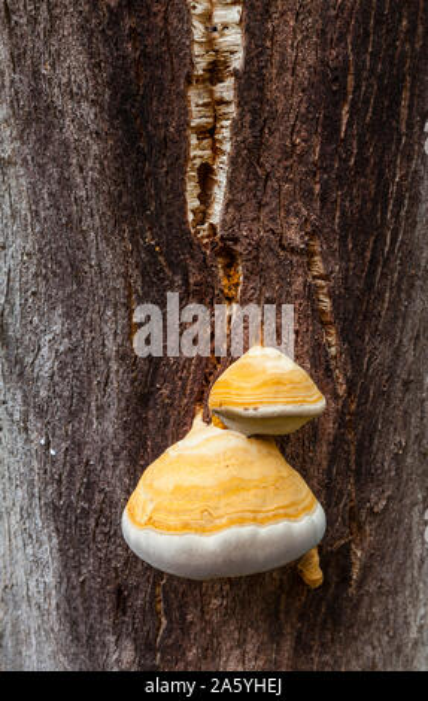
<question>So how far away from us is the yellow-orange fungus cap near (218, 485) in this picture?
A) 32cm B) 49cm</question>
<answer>B)</answer>
